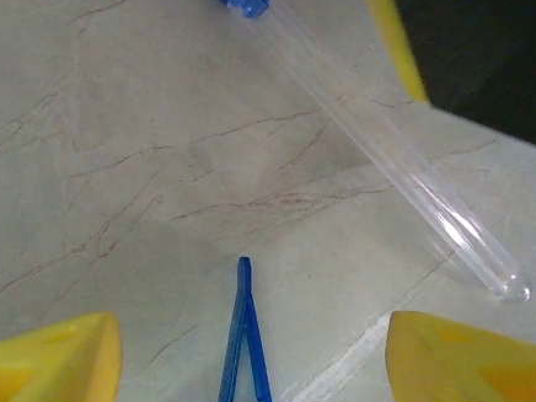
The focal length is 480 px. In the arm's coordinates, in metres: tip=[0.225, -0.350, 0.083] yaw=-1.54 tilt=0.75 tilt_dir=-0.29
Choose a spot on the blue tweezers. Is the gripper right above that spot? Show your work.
Blue tweezers: at (244, 289)
Spot straight below the gripper: (198, 316)
Offset right in the image ≈ 0.014 m
Offset up in the image ≈ 0.008 m
Image right, in the arm's axes = (cos(yaw), sin(yaw)) = (cos(-1.54), sin(-1.54)) = (0.031, -1.000)
Image up, in the arm's axes = (-sin(yaw), cos(yaw)) = (1.000, 0.031)
Move = offset right × image right + offset up × image up = 0.014 × (0.031, -1.000) + 0.008 × (1.000, 0.031) = (0.008, -0.014) m
Goal = tip + move = (0.225, -0.350) + (0.008, -0.014) = (0.233, -0.364) m
Distance to move = √(0.008² + (-0.014)²) = 0.016 m
Lined up (within 0.02 m)? 0.016 < 0.02, so yes
